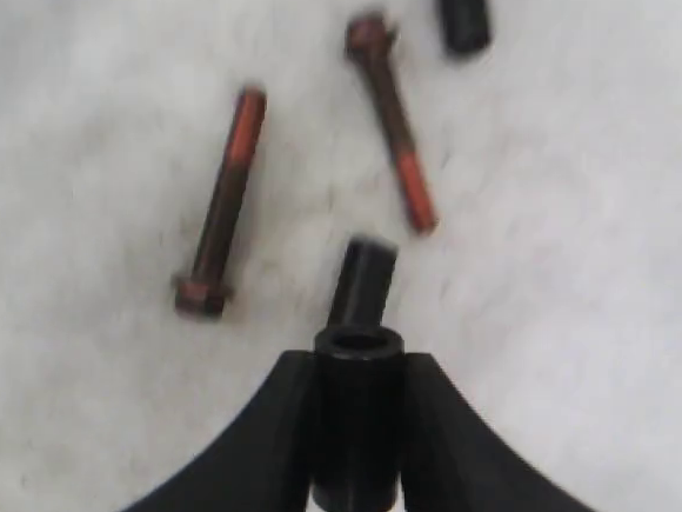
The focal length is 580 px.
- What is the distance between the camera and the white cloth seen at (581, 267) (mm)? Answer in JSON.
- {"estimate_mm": 273}
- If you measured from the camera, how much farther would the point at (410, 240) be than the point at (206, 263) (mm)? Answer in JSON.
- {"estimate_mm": 37}
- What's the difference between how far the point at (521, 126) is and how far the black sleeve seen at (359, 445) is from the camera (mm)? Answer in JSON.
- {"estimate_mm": 171}
